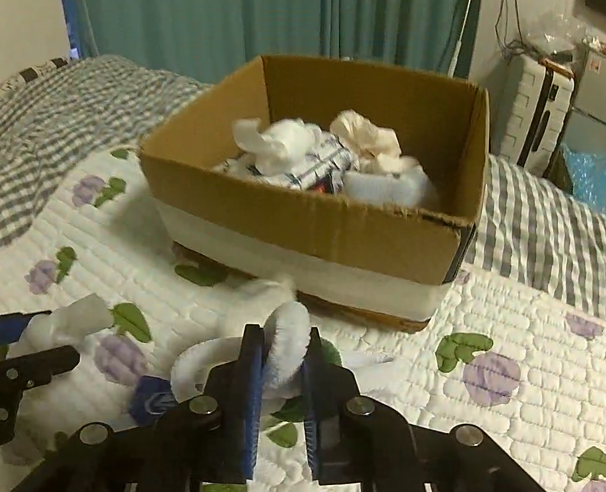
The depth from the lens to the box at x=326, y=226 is 7.4 inches.
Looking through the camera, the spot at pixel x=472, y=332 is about 9.6 inches away.
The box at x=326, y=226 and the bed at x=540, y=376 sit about 7.9 inches from each other.
